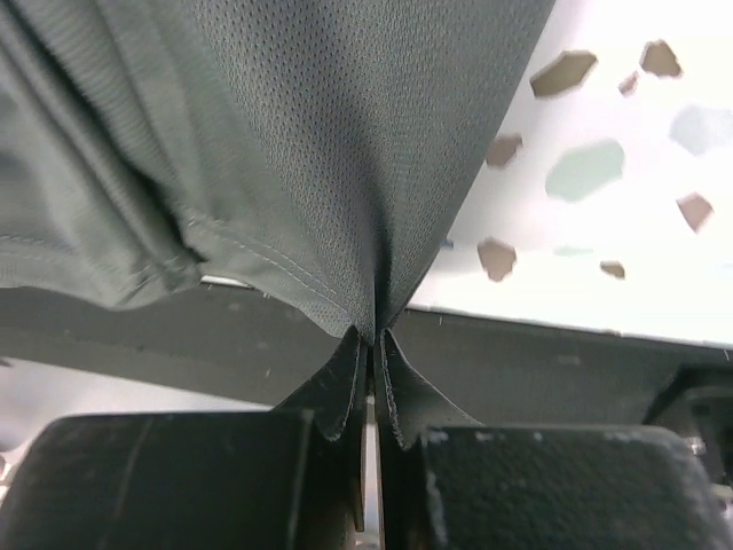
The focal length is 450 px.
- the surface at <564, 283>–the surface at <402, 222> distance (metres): 0.064
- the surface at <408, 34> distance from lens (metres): 0.095
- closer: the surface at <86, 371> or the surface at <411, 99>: surface at <411, 99>
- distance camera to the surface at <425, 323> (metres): 0.182
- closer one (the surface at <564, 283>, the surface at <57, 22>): surface at <57, 22>
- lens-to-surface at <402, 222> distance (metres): 0.123
